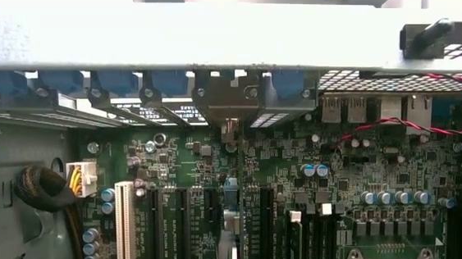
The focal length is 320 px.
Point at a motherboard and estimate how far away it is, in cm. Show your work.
Pixel: (331, 206)
Opposite edges: (83, 206), (447, 220)
Size in pixels = sqrt((447 - 83)^2 + (220 - 206)^2) = 364 px
Actual size: about 27.3 cm
Distance = focal length * actual size / size in pixels = 320 * 27.3 / 364 = 24.0 cm
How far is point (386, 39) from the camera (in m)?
0.086
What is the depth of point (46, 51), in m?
0.083
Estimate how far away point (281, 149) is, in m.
0.237
